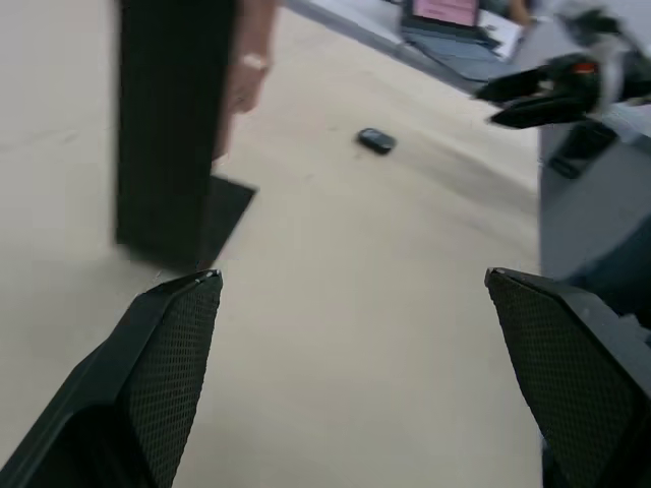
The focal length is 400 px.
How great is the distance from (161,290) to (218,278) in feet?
0.081

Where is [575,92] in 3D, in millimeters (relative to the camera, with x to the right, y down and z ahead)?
(260, -156, 401)

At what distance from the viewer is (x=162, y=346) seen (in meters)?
0.067

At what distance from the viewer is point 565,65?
1.342 feet

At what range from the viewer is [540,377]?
7.8 centimetres

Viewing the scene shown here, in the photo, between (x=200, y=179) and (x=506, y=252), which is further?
(x=506, y=252)

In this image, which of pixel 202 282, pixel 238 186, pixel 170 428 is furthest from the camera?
pixel 238 186

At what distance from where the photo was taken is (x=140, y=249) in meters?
0.218

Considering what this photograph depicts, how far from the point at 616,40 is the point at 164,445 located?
52.5 centimetres

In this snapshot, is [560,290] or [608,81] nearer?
[560,290]

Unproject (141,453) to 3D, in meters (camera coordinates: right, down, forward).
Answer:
(-0.027, 0.032, 0.060)

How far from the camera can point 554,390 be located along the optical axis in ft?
0.241

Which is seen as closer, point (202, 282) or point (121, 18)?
point (202, 282)

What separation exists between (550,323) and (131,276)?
8.69 inches

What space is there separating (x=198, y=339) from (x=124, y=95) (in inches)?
4.94

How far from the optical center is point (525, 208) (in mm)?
453

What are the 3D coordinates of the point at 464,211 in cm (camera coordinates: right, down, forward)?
(14.4, -3.3, 40.2)

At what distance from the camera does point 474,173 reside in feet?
1.548

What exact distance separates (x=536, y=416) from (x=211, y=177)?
15.6cm

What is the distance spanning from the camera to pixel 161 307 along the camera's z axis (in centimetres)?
7.2

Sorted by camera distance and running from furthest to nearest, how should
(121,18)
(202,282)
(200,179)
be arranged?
(200,179) → (121,18) → (202,282)

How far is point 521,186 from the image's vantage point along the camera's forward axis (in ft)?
1.608

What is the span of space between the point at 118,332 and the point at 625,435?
80 mm
